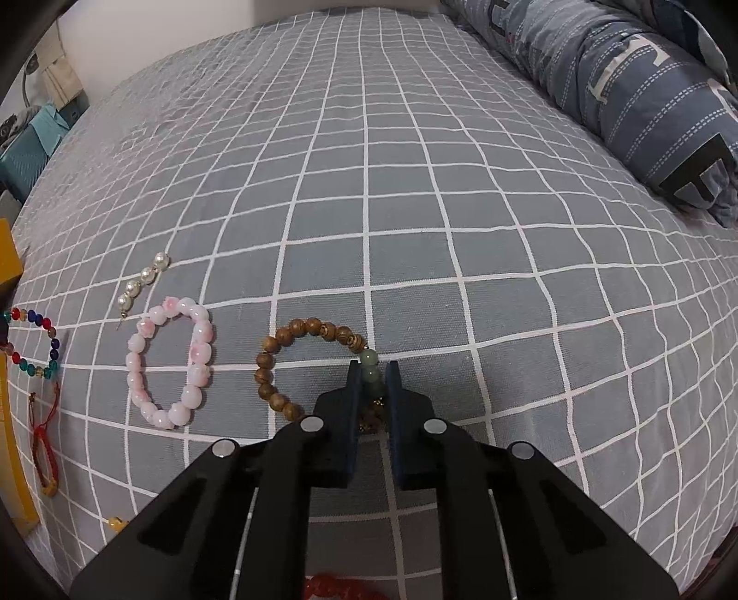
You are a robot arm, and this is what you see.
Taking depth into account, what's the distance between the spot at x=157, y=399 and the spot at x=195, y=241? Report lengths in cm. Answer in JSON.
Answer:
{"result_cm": 11}
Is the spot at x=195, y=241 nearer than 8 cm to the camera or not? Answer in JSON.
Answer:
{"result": false}
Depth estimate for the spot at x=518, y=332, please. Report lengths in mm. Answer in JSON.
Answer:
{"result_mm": 134}
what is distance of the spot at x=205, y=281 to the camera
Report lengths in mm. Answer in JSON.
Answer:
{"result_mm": 152}
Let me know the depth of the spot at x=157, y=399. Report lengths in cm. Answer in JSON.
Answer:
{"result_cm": 12}
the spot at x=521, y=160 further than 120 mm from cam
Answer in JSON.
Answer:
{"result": true}
